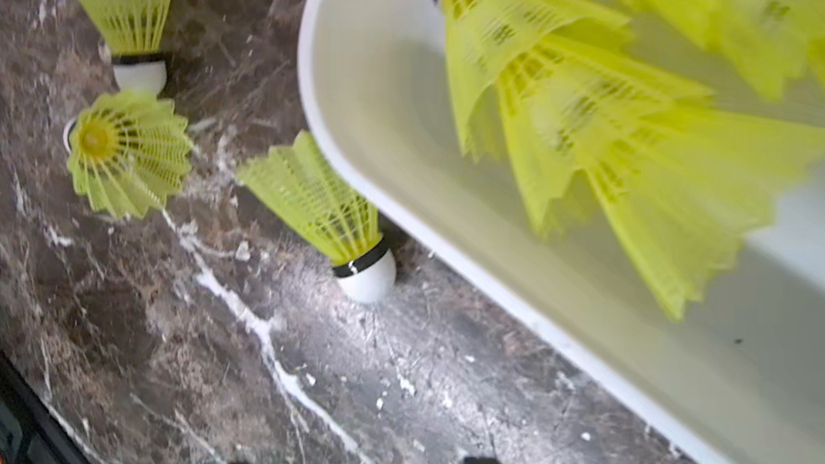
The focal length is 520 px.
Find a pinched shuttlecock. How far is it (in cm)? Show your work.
Pixel: (294, 179)
Opposite edges: (268, 151), (393, 282)
Size in the image = √((393 − 268)² + (282 − 151)²) = 181 px
Real size ≈ 7.5 cm
Distance = focal length × real size ÷ size in the image = 520 × 7.5 ÷ 181 = 21.5 cm
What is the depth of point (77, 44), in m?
0.332
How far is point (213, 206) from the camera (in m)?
0.287
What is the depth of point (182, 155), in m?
0.293
